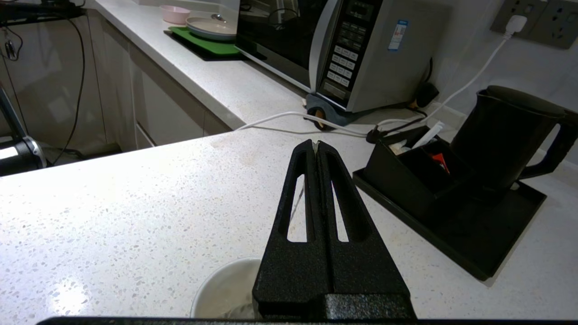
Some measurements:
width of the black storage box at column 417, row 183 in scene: 158mm
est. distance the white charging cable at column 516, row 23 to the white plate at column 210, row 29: 862mm
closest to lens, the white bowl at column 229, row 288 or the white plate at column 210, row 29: the white bowl
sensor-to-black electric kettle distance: 484mm
